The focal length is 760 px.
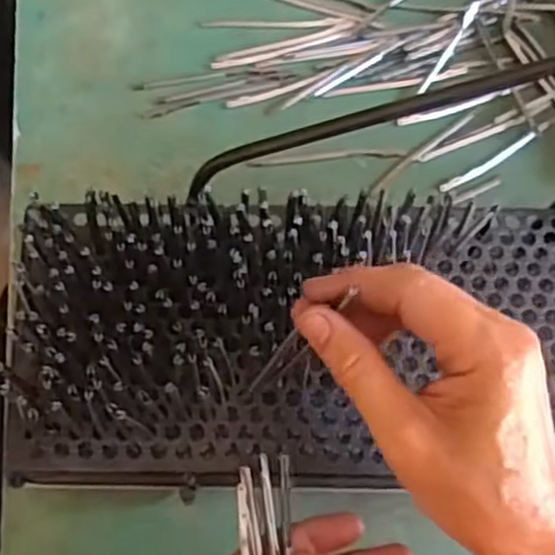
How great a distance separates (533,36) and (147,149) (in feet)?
0.943

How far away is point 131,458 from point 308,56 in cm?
31.5

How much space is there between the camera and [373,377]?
11.61 inches

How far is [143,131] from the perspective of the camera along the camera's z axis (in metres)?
0.516

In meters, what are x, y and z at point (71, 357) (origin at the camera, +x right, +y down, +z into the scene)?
(-0.093, 0.036, 0.342)

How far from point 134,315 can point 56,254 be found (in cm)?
4.9

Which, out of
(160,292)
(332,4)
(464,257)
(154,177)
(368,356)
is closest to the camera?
(368,356)

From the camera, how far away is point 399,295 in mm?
291

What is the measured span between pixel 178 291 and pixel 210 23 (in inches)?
10.75

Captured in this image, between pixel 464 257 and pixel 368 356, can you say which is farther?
pixel 464 257

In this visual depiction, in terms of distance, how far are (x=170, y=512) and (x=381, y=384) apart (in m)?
0.192

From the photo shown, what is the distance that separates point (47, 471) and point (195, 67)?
298 mm

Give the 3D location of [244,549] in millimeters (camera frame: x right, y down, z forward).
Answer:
(-15, 120, 347)

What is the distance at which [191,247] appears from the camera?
1.188 feet

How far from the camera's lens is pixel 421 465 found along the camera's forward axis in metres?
0.284

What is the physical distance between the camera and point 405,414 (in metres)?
0.289

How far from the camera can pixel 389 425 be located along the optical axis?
0.952 feet

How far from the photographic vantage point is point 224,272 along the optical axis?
361mm

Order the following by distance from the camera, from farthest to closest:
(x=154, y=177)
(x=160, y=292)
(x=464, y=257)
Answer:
1. (x=154, y=177)
2. (x=464, y=257)
3. (x=160, y=292)

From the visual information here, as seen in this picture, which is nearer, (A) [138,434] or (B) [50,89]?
(A) [138,434]

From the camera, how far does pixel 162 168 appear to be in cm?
50.9

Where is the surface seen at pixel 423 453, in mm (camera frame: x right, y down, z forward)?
(51, 63, 284)

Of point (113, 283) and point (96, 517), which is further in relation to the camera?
point (96, 517)
